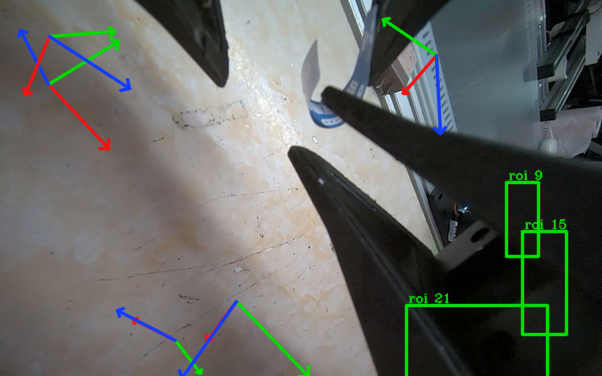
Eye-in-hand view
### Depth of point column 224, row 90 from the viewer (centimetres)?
Roughly 17.6 cm.

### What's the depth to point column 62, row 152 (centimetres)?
Roughly 13.4 cm.

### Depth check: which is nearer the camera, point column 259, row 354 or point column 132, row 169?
Point column 132, row 169.

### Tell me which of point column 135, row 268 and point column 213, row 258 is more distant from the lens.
Point column 213, row 258.

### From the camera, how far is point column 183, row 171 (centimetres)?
Roughly 16.8 cm.

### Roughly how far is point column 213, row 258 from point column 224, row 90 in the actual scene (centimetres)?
Roughly 13.5 cm.

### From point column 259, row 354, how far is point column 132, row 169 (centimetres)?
Roughly 20.3 cm.

